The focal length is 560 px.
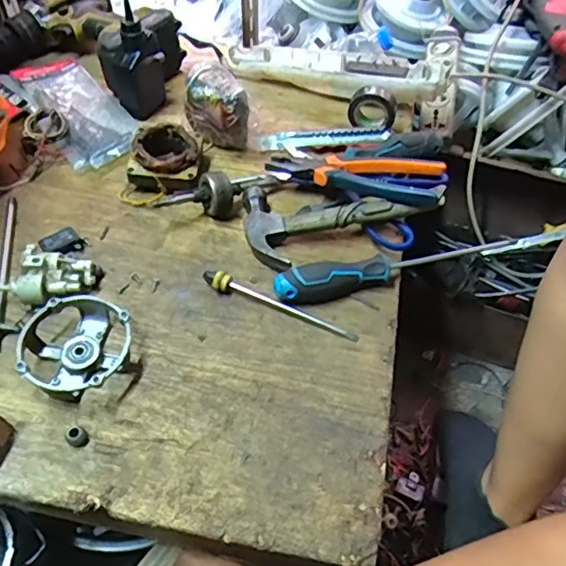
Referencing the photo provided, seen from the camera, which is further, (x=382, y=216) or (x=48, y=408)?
(x=382, y=216)

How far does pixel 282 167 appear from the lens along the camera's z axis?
0.615 metres

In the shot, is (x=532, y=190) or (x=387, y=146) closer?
(x=387, y=146)

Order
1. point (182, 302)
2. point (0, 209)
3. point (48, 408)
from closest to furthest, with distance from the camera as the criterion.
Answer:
point (48, 408) < point (182, 302) < point (0, 209)

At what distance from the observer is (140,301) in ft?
1.759

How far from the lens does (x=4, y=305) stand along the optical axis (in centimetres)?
52.1

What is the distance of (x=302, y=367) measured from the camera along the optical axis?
50.1 centimetres

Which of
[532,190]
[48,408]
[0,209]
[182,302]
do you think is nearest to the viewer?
[48,408]

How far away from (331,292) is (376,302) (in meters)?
0.046

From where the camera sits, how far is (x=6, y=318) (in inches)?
20.32

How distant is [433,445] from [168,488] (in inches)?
17.79

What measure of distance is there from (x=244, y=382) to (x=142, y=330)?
108mm

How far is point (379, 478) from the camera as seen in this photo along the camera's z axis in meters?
0.444

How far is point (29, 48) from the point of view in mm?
744

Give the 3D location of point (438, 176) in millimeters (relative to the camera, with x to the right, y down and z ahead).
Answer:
(173, -118, 621)

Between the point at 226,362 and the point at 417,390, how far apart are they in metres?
0.437

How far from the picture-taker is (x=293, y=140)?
2.198 feet

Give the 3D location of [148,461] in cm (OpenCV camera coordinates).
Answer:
(-10.6, 14.1, 44.3)

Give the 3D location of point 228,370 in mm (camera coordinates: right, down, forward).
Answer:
(-48, 77, 496)

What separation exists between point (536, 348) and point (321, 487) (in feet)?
0.820

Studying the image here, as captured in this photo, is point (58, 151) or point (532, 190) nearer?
point (58, 151)

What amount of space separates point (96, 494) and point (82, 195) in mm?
330

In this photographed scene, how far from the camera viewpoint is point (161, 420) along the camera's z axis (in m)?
0.466
